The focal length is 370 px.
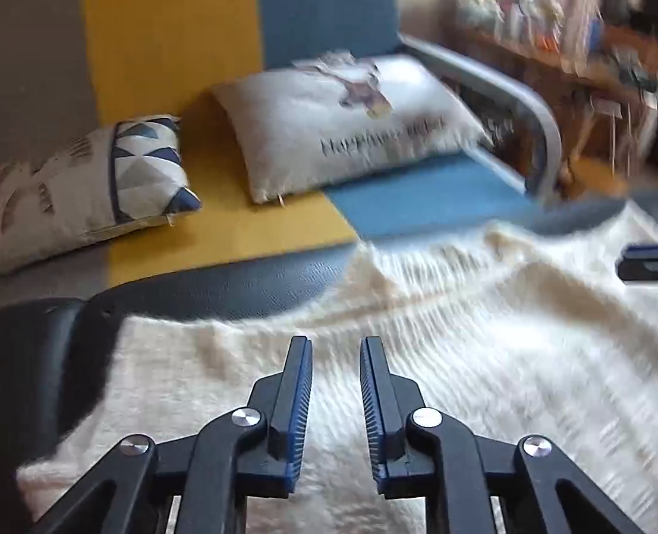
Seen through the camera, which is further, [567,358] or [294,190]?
[294,190]

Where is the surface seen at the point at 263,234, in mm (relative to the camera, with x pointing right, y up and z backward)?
(-99, 49, -546)

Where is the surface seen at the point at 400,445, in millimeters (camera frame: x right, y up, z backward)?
(16, -40, -73)

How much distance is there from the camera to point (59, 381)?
0.576ft

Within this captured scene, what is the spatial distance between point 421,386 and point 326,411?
1.63 inches

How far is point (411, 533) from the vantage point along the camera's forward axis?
0.096 m

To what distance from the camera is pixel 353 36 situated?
0.759m

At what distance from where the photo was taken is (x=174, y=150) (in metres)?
0.603

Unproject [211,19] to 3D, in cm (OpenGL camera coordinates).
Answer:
(-25.1, 51.7, -61.4)

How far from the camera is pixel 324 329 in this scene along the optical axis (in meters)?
0.173

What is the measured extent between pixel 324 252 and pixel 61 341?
0.198 metres

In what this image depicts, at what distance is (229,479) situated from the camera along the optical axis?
0.059 m

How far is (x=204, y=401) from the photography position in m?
0.140

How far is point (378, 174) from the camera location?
2.200 ft

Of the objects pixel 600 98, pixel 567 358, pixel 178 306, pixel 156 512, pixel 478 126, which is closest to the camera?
pixel 156 512

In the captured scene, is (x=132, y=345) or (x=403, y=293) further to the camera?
(x=403, y=293)

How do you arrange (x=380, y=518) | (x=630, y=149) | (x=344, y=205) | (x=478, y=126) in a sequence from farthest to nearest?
(x=630, y=149) → (x=478, y=126) → (x=344, y=205) → (x=380, y=518)

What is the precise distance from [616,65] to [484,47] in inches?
30.10

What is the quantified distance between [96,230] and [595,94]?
1562 mm

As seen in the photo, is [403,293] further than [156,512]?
Yes

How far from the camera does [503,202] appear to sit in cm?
62.3

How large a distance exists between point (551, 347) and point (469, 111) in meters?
0.725

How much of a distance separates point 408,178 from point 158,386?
2.002 ft
